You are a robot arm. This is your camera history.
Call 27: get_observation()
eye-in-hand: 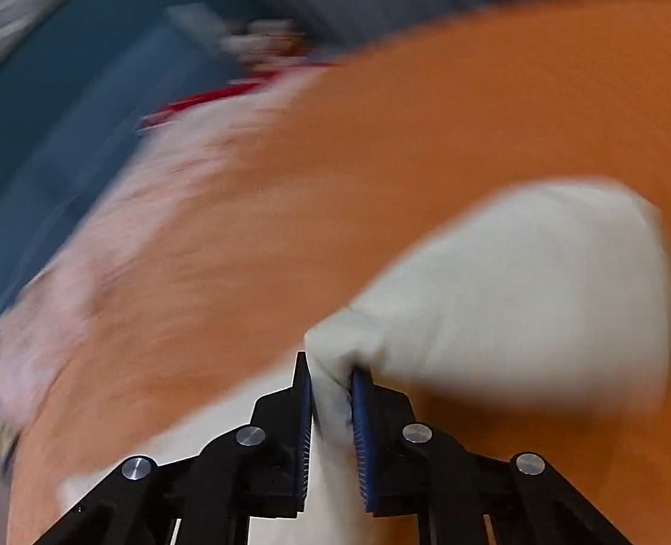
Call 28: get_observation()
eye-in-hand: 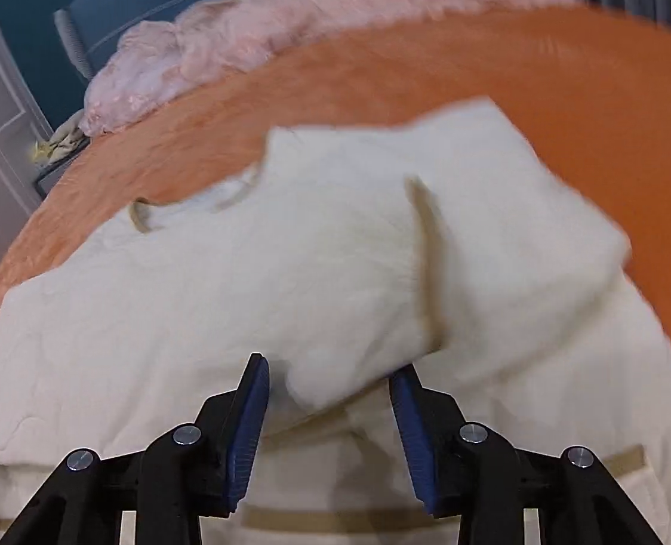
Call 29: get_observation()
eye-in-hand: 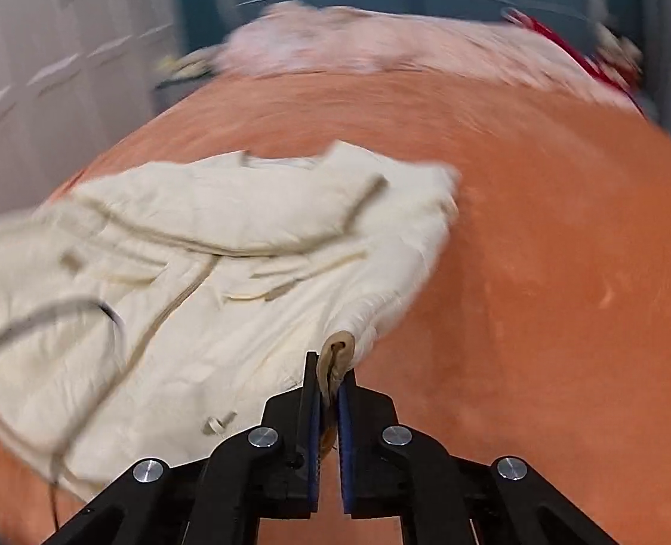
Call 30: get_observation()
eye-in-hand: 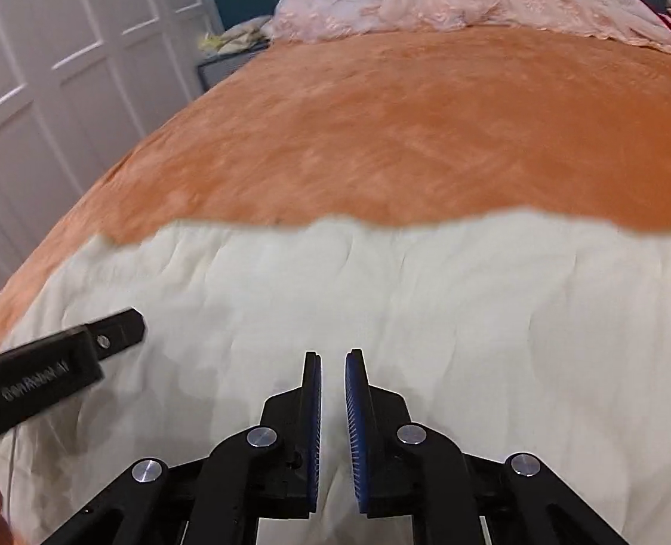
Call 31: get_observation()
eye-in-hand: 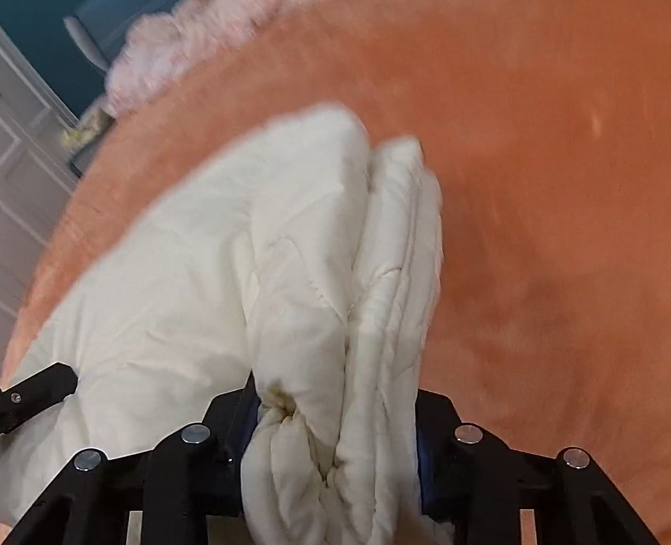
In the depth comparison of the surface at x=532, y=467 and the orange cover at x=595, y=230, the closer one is the surface at x=532, y=467.
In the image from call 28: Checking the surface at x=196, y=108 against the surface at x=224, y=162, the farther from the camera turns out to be the surface at x=196, y=108.
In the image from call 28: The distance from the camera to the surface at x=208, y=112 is 26.9 inches.
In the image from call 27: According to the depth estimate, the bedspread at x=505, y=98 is 11.8 inches from the camera.
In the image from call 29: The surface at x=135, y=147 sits 32.4 inches from the camera.
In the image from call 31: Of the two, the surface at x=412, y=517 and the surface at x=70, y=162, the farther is the surface at x=70, y=162.
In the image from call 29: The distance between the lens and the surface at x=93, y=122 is 53.7 inches.
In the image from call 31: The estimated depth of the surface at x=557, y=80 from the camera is 12.7 inches.
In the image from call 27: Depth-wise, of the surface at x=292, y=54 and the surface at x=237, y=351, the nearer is the surface at x=237, y=351.
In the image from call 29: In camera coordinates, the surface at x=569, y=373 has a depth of 10.7 inches.
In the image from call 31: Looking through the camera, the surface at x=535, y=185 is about 10.2 inches away.
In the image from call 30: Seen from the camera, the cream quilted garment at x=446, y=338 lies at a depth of 6.3 inches.
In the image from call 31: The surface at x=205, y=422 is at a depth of 3.2 inches.
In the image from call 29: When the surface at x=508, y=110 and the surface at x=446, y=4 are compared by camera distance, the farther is the surface at x=446, y=4.
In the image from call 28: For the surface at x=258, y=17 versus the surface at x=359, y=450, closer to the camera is the surface at x=359, y=450.
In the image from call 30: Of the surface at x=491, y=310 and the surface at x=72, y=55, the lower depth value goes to the surface at x=491, y=310.
